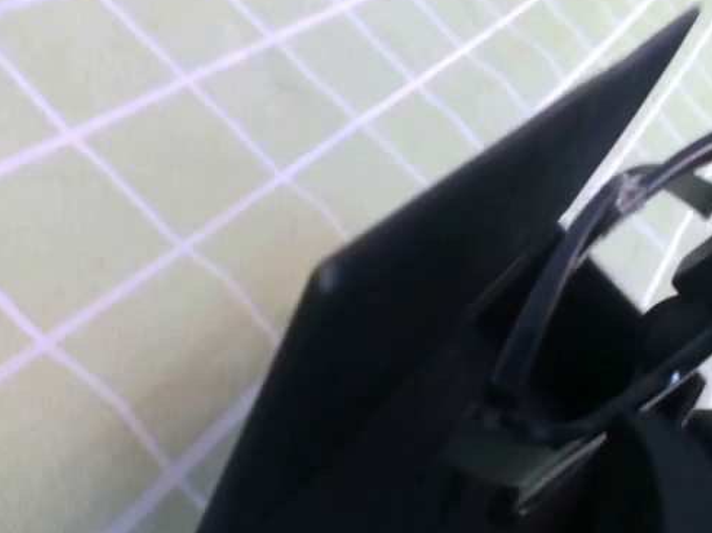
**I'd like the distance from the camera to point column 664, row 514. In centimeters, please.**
Measured from the camera, point column 664, row 514 is 8.7 centimeters away.

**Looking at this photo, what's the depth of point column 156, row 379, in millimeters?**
Relative to the camera, point column 156, row 379 sits at a depth of 192 millimeters.

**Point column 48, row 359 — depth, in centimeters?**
The camera sees point column 48, row 359 at a depth of 18.1 centimeters.

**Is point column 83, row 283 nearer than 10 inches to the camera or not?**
yes

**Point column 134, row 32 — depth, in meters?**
From where the picture was taken, point column 134, row 32 is about 0.252 meters away.

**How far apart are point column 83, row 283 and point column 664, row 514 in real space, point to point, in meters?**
A string stretched from point column 83, row 283 to point column 664, row 514 would measure 0.144 meters.

